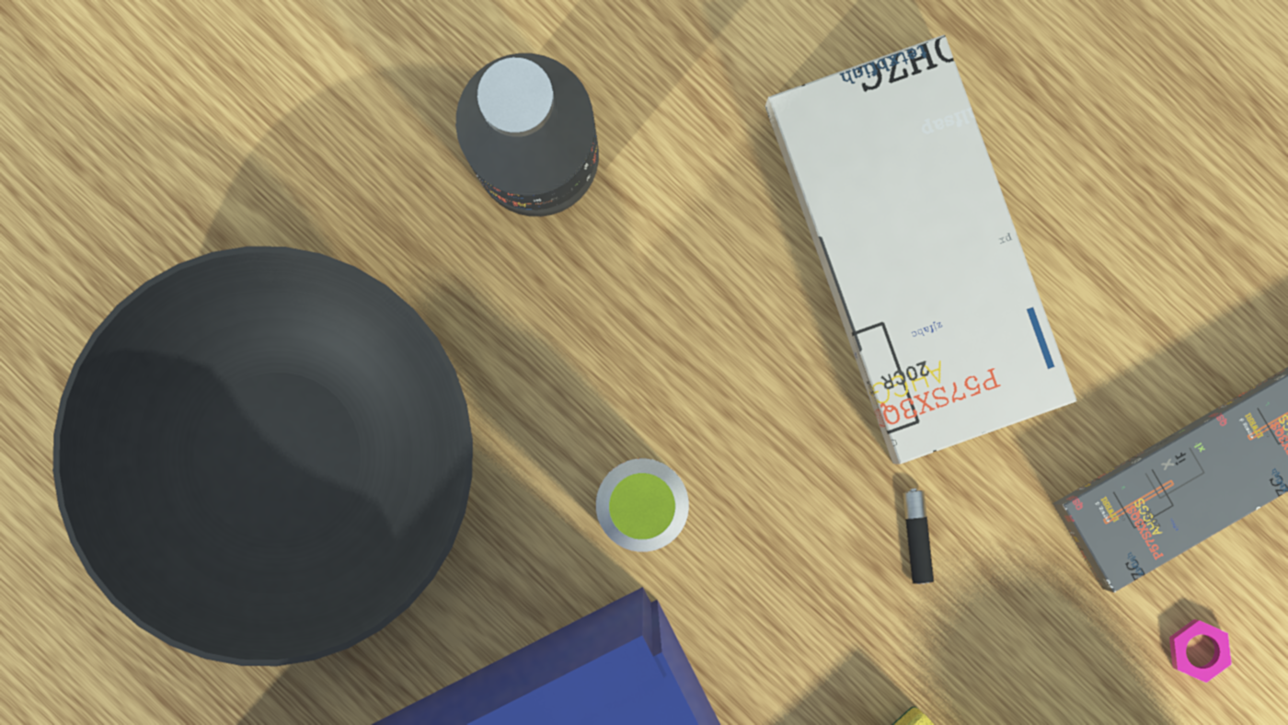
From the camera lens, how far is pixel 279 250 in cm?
132.4

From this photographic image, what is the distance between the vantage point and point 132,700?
1374mm

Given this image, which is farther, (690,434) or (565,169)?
(690,434)

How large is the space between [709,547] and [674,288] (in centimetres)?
12.5

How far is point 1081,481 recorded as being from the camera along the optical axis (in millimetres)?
1377

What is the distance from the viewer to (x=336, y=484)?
1.373 m

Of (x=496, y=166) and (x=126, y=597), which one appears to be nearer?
(x=496, y=166)

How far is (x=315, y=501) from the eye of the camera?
1.373 meters

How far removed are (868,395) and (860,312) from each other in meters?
0.054

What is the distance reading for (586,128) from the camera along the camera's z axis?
123.6 cm

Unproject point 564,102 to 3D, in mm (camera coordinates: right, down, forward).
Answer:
(-34, -110, 1212)

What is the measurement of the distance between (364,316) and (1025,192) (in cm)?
32.2

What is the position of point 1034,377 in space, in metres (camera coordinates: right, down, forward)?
(0.182, 0.007, 1.340)

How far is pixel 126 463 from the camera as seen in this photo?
1.359m

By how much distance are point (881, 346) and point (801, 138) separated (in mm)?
104

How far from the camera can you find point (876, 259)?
1342 millimetres
